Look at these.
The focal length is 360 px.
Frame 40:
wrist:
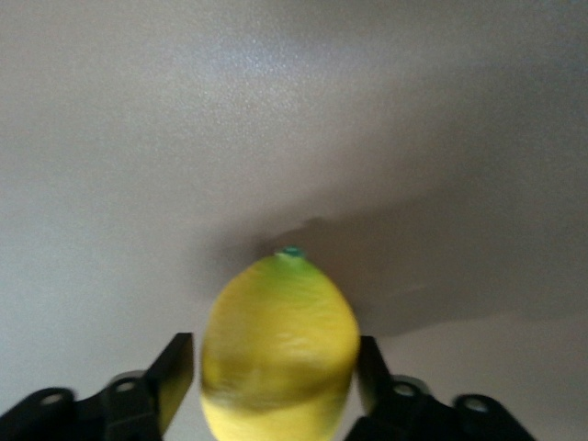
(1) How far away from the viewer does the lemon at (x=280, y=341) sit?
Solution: 12.0cm
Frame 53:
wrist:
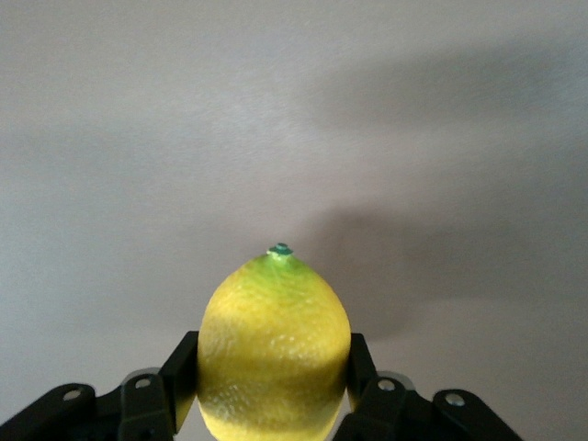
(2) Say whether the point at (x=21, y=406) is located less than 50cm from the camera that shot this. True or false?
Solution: true
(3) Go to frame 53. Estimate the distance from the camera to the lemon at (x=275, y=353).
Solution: 11.8cm
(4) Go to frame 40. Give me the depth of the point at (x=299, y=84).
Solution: 12.5cm
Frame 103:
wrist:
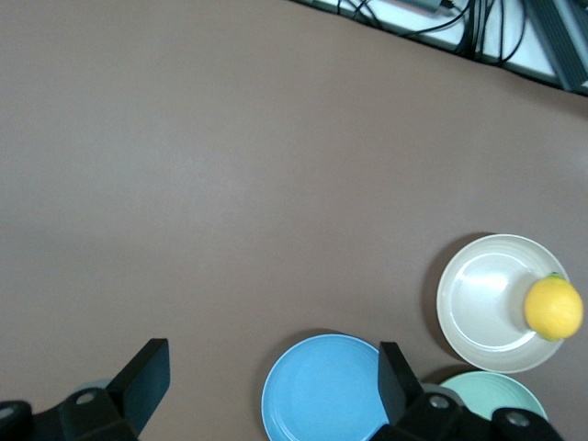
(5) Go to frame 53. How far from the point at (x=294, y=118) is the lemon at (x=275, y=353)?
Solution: 12.8cm
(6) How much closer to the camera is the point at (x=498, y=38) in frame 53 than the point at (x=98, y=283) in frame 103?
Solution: 34.9cm
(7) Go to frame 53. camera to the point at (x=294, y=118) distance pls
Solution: 19.7cm
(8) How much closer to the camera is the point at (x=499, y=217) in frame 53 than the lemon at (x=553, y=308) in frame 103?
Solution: 27.6cm
